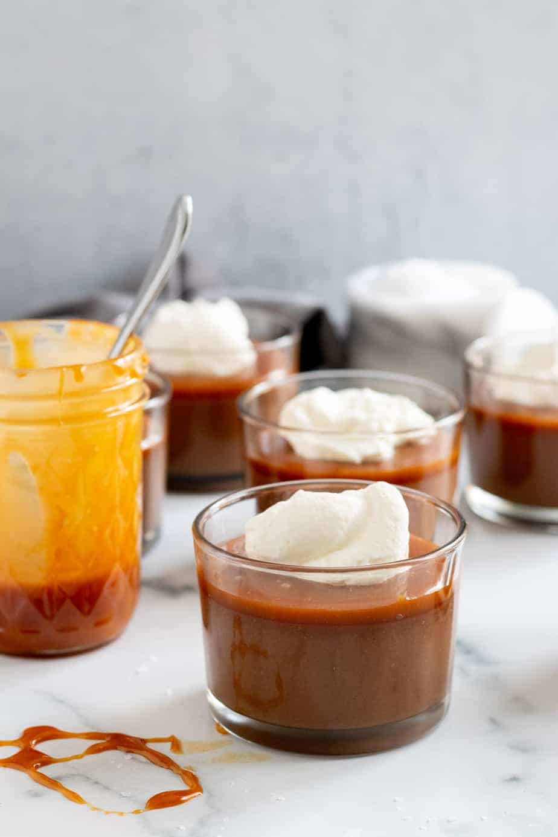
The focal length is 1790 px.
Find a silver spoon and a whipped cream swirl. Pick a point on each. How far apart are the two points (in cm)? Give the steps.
Silver spoon: pixel (157, 269), depth ≈ 58.1 cm
Whipped cream swirl: pixel (332, 529), depth ≈ 51.1 cm
Difference in the image plane ≈ 9.7 cm
Depth difference = 58.1 − 51.1 = 7.0 cm
Total distance = √(difference in the image plane² + depth difference²) = √(9.7² + 7.0²) = 12.0 cm
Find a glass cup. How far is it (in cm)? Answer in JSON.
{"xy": [329, 633], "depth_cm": 50.2}
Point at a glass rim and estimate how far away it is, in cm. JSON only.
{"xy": [302, 569], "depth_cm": 49.9}
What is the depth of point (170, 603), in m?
0.62
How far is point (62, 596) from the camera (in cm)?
56.6
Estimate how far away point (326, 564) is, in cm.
51.1
